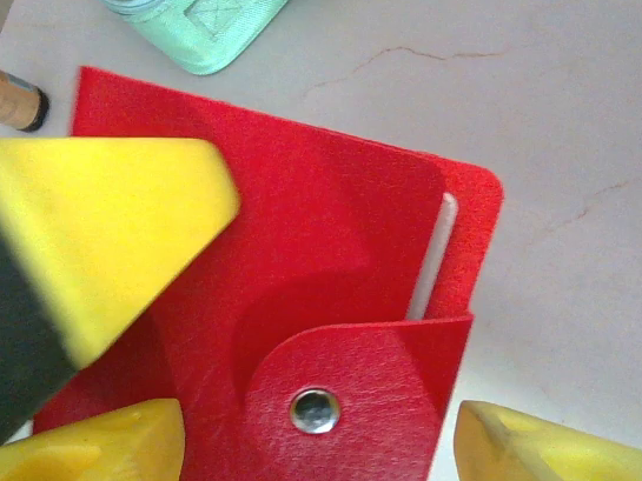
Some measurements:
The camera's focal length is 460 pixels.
So how far away from us is the card holder located at 328,246 in this picture? Reply in plain English.
Answer:
Maybe 0.090 m.
I need to know: is the spot at pixel 302,202 nearer the camera than the spot at pixel 64,268 is? Write 1 for yes and 0 for no.
Answer:
0
What distance is the spot at pixel 636,367 from the camera at? Reply in plain English.
Answer:
The spot at pixel 636,367 sits about 0.231 m away.
How much is the distance from the spot at pixel 259,159 to the card holder located at 328,246? Reply in plain English.
Answer:
Best guess: 0.021 m.
Please report the distance between the lens and the spot at pixel 259,159. Reply in plain English.
Answer:
I'd say 0.087 m.
